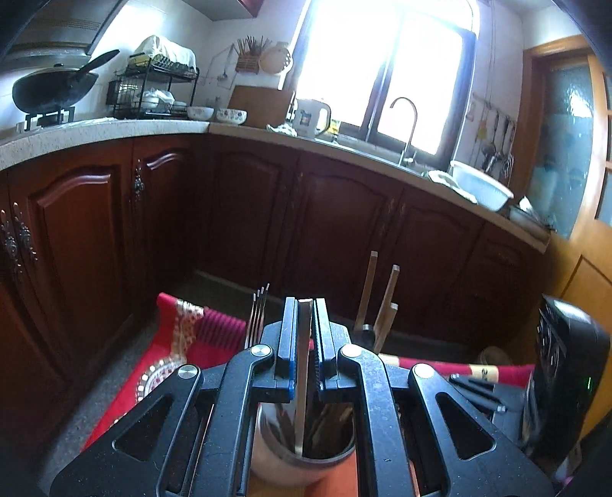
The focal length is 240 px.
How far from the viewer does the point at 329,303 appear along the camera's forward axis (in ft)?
3.574

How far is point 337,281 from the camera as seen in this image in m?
1.026

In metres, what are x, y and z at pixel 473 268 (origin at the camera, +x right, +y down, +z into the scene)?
(0.775, 0.083, 0.870)

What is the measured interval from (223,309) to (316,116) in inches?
41.86

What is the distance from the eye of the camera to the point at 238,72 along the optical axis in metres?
1.149

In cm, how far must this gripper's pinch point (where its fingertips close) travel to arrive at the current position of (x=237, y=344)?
20.3

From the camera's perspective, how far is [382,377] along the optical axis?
6.6cm

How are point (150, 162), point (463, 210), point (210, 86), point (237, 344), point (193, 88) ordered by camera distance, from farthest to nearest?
point (210, 86) > point (193, 88) > point (463, 210) > point (150, 162) > point (237, 344)

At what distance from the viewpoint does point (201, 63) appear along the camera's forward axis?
112.1 cm

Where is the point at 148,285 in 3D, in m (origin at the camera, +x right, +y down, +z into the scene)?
(-0.604, 0.134, 0.775)

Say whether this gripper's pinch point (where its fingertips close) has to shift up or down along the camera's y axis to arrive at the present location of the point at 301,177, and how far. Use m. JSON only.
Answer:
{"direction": "up", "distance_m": 0.308}

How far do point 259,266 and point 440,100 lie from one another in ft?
4.902

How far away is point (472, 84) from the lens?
939 millimetres

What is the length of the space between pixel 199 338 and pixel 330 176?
72.0cm

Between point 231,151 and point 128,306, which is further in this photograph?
point 231,151

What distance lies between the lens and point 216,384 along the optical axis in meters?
0.067

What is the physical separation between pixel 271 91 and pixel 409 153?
888 mm

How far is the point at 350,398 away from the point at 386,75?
1.604m

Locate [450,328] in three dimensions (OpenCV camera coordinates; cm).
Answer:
(77.2, 41.2, 101.8)

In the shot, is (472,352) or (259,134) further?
(472,352)

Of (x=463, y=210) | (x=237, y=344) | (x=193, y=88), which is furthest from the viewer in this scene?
(x=193, y=88)

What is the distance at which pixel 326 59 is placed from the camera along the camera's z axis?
44.89 inches

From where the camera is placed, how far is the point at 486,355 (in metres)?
0.788

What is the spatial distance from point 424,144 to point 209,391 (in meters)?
1.598

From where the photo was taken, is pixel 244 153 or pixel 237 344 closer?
pixel 237 344

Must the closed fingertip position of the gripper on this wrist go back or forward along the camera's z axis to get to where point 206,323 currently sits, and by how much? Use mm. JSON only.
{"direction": "forward", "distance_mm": 168}

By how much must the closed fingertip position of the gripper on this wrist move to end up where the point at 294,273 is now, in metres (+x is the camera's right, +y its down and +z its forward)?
(-0.036, 0.065, 0.917)
